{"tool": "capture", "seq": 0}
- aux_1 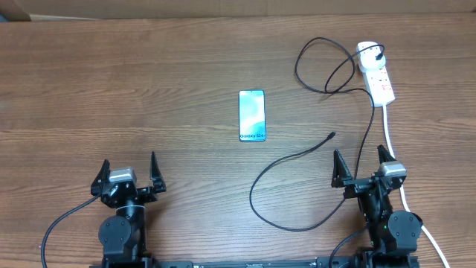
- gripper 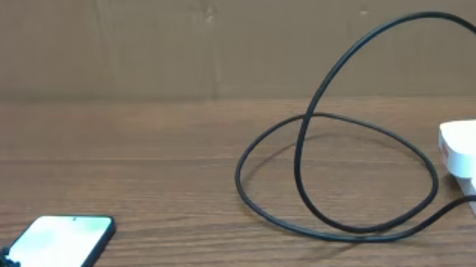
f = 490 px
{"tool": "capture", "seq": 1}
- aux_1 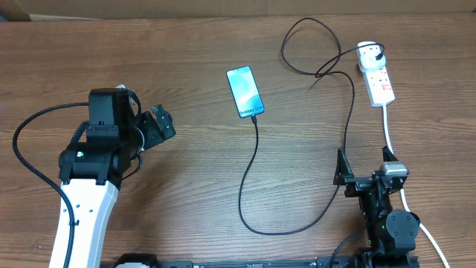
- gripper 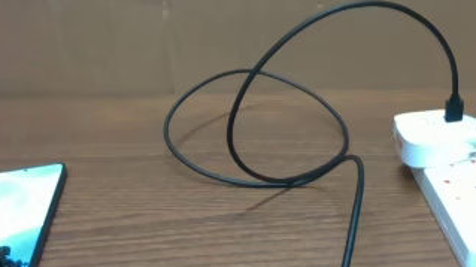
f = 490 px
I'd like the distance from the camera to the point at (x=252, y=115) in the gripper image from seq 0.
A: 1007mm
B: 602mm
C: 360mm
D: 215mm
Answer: B
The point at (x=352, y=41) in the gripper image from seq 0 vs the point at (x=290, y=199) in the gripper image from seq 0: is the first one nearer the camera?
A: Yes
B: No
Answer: B
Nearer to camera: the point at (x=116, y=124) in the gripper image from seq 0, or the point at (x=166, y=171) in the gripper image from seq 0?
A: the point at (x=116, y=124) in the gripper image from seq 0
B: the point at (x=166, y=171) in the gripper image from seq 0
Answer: B
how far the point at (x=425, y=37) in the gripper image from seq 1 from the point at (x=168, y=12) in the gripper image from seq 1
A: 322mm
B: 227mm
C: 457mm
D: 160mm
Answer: A
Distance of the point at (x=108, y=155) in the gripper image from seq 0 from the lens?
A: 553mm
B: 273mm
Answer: A
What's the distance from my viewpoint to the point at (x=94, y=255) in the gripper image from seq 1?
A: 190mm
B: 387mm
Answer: B
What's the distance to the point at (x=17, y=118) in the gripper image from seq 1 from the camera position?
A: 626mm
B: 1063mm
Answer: A
